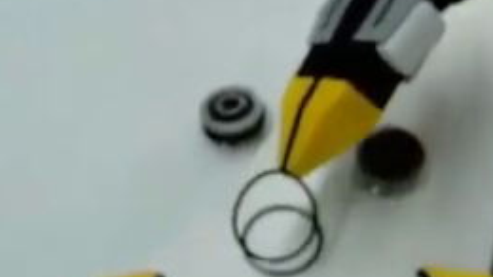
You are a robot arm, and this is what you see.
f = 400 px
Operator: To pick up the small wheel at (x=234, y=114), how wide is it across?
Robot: about 0.042 m
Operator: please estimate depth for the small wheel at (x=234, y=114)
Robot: about 0.257 m
